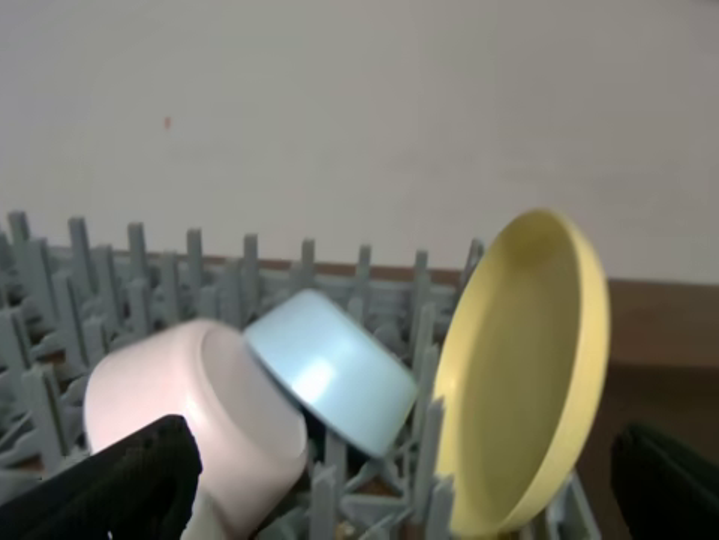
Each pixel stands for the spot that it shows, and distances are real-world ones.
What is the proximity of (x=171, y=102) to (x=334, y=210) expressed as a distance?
8.59 inches

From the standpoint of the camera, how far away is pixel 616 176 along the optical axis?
597 millimetres

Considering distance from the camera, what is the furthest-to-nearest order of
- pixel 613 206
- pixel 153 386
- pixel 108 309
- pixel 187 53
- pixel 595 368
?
1. pixel 613 206
2. pixel 187 53
3. pixel 108 309
4. pixel 153 386
5. pixel 595 368

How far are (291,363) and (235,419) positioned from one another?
0.146 feet

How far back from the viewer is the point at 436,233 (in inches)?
24.77

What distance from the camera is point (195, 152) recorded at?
58.7cm

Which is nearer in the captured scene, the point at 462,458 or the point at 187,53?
the point at 462,458

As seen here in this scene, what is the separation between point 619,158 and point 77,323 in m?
0.609

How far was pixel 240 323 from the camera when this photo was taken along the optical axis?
17.78 inches

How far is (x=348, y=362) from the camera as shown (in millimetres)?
263

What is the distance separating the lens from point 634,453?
0.272 ft

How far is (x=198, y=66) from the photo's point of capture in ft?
1.804

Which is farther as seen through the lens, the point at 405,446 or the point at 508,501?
the point at 405,446

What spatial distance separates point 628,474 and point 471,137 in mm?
539

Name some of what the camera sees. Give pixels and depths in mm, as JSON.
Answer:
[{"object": "plate", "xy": [523, 374], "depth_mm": 281}]

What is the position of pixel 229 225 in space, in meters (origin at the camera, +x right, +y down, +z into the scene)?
(-0.159, -0.055, 0.623)

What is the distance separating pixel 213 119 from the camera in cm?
57.2

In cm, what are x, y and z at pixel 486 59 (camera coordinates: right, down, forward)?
(14.5, -24.1, 54.4)
